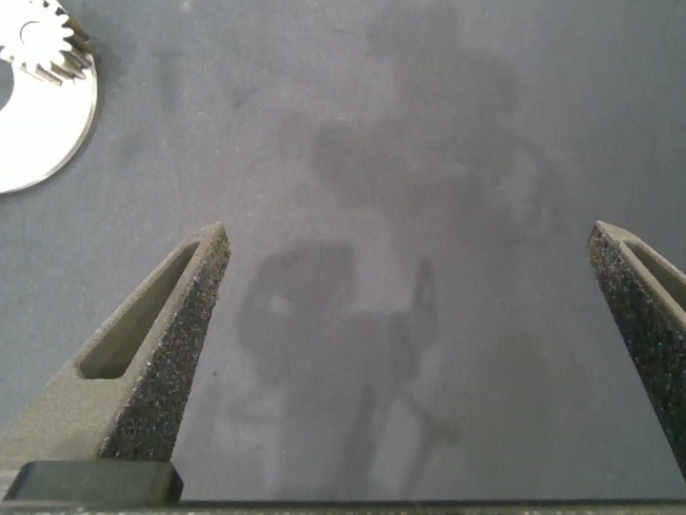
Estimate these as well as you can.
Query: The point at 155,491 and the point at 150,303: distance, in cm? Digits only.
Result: 4.4
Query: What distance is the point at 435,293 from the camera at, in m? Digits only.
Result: 0.318
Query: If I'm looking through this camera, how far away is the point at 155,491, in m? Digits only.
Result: 0.063
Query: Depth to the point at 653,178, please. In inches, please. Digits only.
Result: 12.7
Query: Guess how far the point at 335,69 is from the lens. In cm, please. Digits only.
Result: 30.9
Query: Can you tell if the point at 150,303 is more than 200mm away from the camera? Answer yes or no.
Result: no
